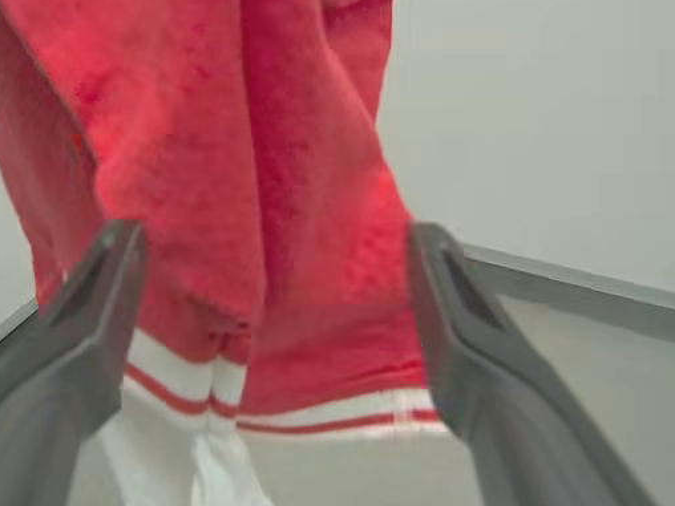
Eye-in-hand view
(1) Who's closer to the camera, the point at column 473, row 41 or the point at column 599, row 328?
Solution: point at column 473, row 41
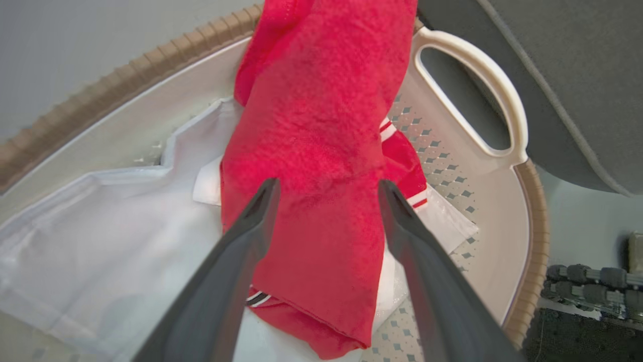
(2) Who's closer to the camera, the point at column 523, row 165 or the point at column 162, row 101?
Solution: point at column 162, row 101
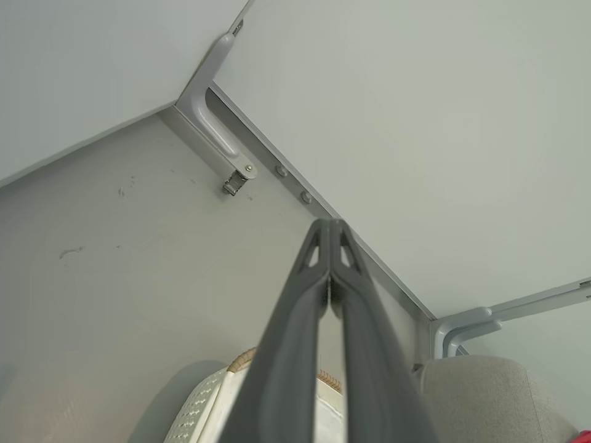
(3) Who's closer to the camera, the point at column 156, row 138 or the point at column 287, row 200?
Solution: point at column 156, row 138
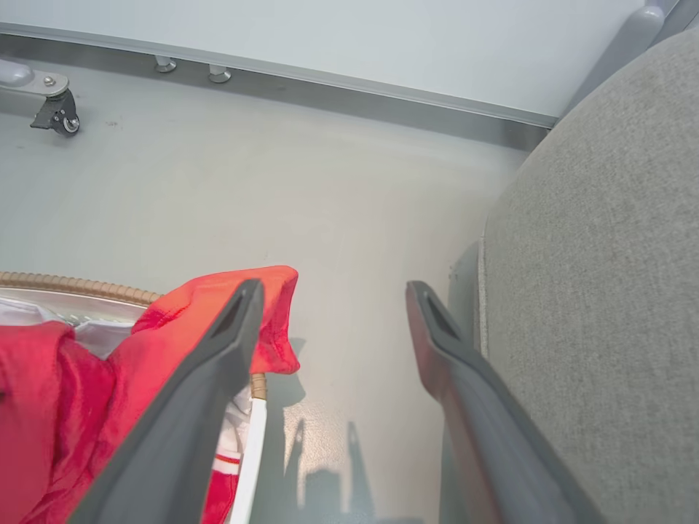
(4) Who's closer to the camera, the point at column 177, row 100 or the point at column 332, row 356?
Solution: point at column 332, row 356
